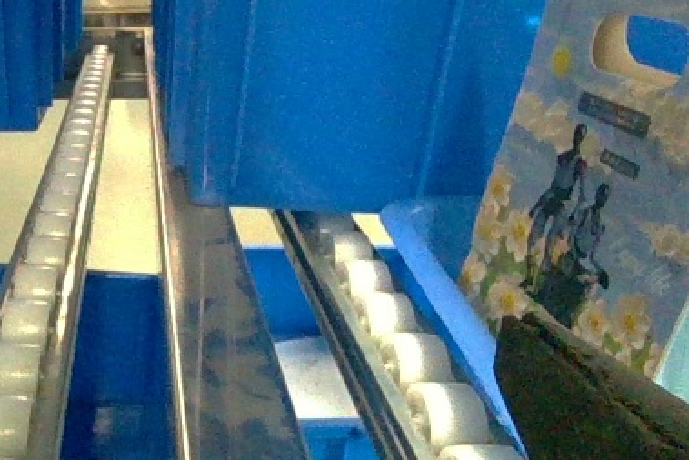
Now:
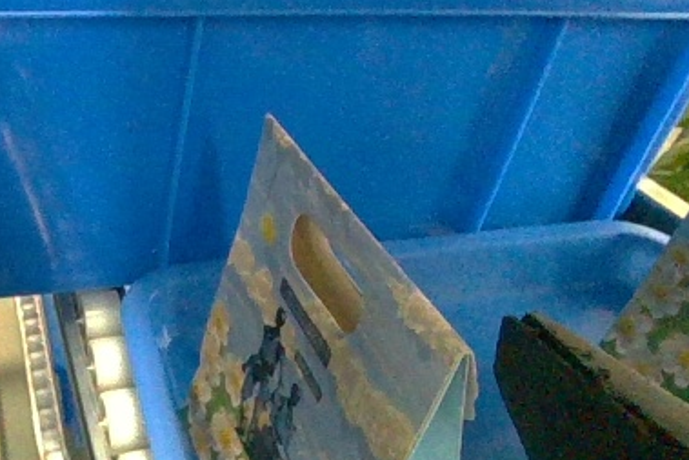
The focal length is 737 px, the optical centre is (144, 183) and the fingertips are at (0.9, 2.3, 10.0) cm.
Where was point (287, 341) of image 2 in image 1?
[589, 151]
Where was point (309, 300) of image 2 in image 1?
[620, 88]
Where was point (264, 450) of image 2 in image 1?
[561, 279]
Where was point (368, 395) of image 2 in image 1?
out of view
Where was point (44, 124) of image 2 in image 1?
[322, 33]
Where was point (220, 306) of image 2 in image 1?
[500, 170]
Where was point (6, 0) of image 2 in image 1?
out of view
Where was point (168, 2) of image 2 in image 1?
out of view
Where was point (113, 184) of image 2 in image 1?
[380, 97]
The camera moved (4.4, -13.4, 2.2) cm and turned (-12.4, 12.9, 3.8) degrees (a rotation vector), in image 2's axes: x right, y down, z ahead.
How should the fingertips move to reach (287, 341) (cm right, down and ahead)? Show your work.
In image 1: (589, 151)
Lens distortion: small
With the camera's turn undone = (589, 151) rotated by (12.4, -12.9, -3.8) degrees = (390, -24)
Shift in y = -24 − 341 = -365 px
Pixels from centre = -24 − 183 = -207 px
Depth = (focal length × move down − pixels from centre × move ahead) / shift = (737 × (-13.4) − (-207) × 2.2) / (-365) = (-9875.8 − (-455.4)) / (-365) = -9420.4 / (-365) = 25.8 cm
Right of the camera = (x − centre x) × depth / focal length = (287 − 144) × 25.8 / 737 = 5.0 cm
Down from the camera = (y − centre y) × depth / focal length = (341 − 183) × 25.8 / 737 = 5.5 cm
From the fingertips = (right, down, depth) − fingertips = (5.0, 5.5, 25.8) − (0.9, 2.3, 10.0) = (4.1, 3.2, 15.8) cm
If I closed now, would that point be between the fingertips? no
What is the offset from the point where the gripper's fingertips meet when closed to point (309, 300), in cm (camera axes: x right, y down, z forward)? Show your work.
In image 1: (620, 88)
Lens distortion: small
With the camera's turn undone = (620, 88) rotated by (12.4, -12.9, -3.8) degrees = (418, -87)
Shift in y = -87 − 300 = -387 px
Pixels from centre = -87 − 183 = -270 px
Depth = (focal length × move down − pixels from centre × move ahead) / shift = (737 × (-13.4) − (-270) × 2.2) / (-387) = (-9875.8 − (-594)) / (-387) = -9281.8 / (-387) = 24.0 cm
Right of the camera = (x − centre x) × depth / focal length = (309 − 144) × 24.0 / 737 = 5.4 cm
Down from the camera = (y − centre y) × depth / focal length = (300 − 183) × 24.0 / 737 = 3.8 cm
From the fingertips = (right, down, depth) − fingertips = (5.4, 3.8, 24.0) − (0.9, 2.3, 10.0) = (4.5, 1.5, 14.0) cm
If I closed now, would that point be between the fingertips? no
